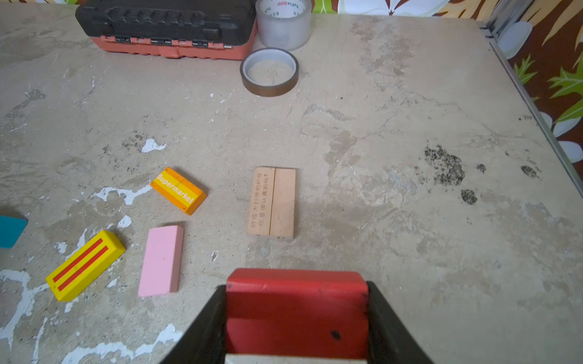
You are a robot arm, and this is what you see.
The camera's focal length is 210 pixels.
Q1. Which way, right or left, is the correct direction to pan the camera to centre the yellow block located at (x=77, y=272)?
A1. Left

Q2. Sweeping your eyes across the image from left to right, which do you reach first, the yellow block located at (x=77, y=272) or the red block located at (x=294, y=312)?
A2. The yellow block

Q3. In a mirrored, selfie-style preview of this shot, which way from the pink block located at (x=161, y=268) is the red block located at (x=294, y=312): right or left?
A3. Left

